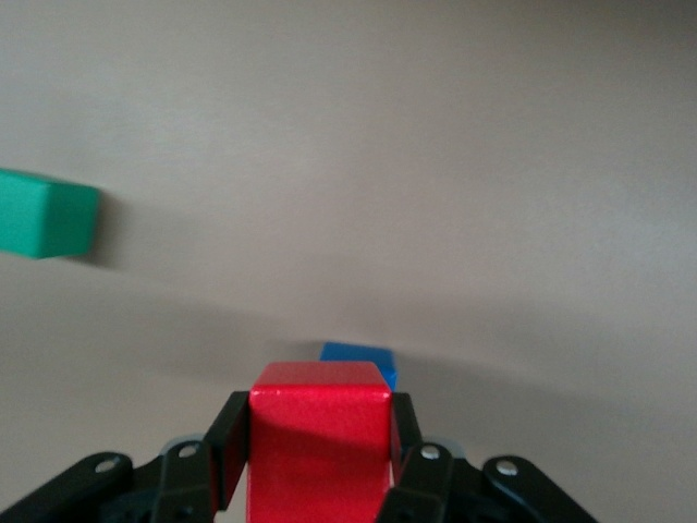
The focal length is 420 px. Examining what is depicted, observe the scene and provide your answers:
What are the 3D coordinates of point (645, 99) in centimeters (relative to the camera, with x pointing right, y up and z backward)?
(19.8, 11.0, -28.0)

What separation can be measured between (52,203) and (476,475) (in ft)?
0.945

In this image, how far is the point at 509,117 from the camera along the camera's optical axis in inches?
11.23

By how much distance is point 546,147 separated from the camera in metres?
0.286

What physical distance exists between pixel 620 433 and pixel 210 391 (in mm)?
301

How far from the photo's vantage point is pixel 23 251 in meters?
0.258

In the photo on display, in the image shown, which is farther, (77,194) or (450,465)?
(77,194)

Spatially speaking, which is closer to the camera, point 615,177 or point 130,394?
point 615,177

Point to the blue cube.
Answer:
[356,355]

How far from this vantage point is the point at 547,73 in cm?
28.1

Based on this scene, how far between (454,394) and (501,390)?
3.4cm

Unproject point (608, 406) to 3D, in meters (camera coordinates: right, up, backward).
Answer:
(0.185, -0.104, -0.301)

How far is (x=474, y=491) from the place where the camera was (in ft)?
0.347

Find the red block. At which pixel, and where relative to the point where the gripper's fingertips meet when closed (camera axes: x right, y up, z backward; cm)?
(318, 436), offset (0.0, 0.0, 2.0)

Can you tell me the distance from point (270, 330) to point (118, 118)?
0.610 ft

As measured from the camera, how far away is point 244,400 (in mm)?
148

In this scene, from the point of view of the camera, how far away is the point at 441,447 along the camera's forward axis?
116 mm

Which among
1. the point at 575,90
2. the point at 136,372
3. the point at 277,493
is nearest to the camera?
the point at 277,493

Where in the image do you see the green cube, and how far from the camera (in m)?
(45, 214), 0.262 m

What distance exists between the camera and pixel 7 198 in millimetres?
254
